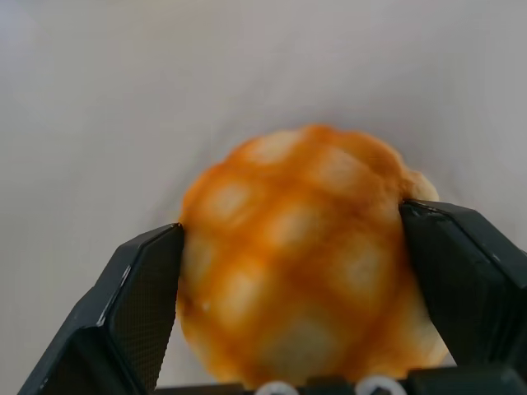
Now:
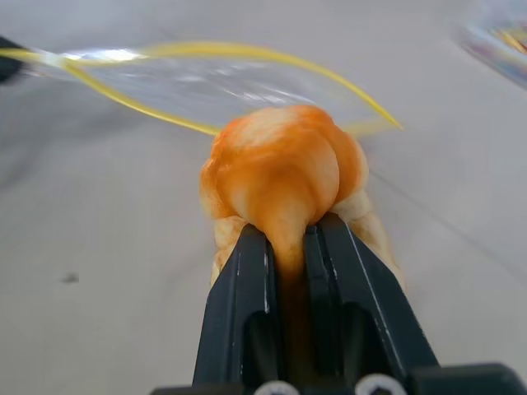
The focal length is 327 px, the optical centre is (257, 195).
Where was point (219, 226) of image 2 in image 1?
moved
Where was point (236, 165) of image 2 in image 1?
moved
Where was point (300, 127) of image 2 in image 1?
moved
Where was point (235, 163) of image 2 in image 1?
moved
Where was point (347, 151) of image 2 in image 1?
moved
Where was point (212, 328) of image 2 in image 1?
on the gripper
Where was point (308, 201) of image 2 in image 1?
moved
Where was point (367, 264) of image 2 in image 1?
on the gripper
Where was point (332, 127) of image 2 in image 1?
moved
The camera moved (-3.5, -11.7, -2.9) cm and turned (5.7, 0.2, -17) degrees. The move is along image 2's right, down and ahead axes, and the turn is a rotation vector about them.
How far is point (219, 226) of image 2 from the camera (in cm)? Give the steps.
Same point in image 1: it moved, so can't triangulate
Estimated depth ~ 9.4 cm
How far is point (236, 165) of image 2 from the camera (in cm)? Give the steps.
Same point in image 1: it moved, so can't triangulate
Estimated depth ~ 7.8 cm
